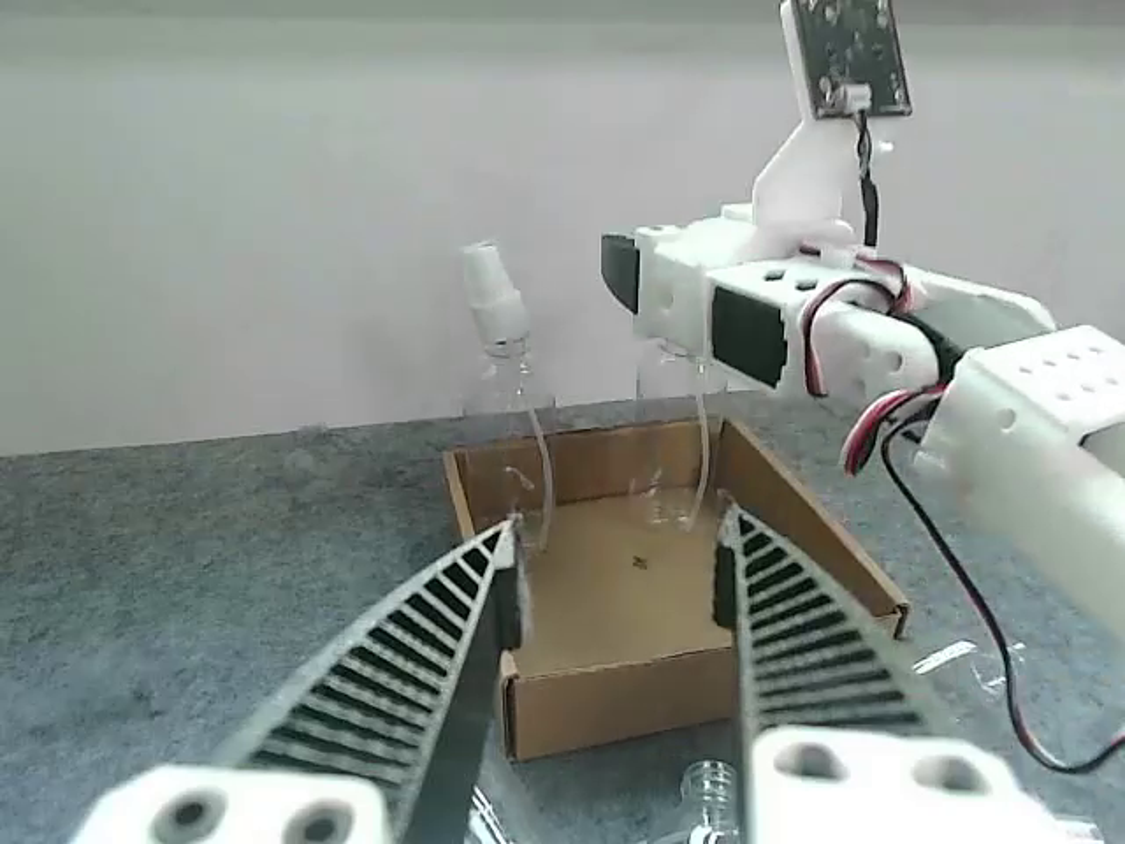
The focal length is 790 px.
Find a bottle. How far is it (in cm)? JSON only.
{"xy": [510, 403], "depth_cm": 34.8}
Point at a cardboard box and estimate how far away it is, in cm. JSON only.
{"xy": [626, 581], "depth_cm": 35.8}
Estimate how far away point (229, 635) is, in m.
0.331
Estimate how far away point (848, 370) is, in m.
0.203
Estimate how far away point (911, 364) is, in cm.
18.9
